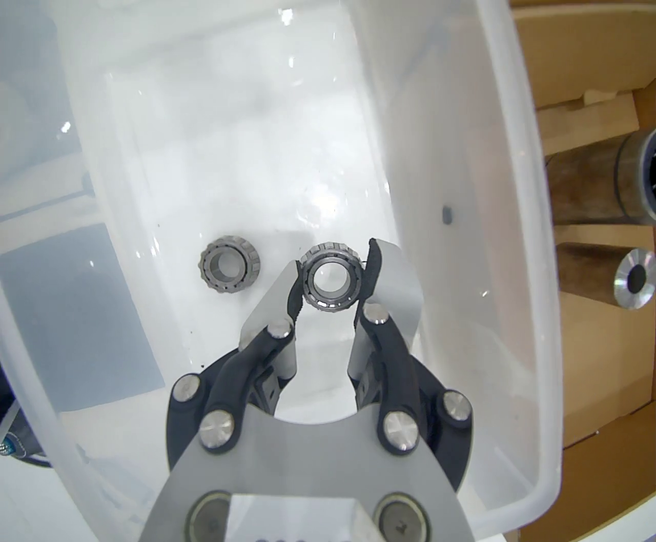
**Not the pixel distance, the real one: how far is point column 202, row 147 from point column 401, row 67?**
approx. 128 millimeters

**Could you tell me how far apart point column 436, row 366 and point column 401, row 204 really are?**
approx. 122 millimeters

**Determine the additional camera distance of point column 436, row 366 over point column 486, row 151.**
approx. 96 millimeters

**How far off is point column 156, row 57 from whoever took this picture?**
approx. 153 millimeters

